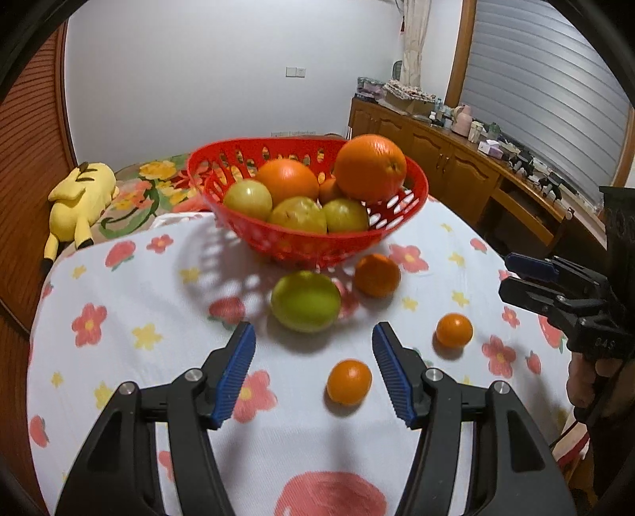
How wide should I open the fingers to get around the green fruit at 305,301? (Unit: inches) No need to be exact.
I'd say 2 in.

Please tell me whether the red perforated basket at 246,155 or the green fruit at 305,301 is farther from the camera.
The red perforated basket, I'd say.

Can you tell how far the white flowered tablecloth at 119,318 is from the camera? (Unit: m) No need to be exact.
Approximately 0.18 m.

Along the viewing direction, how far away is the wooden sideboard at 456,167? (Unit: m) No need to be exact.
Somewhere near 1.23 m.

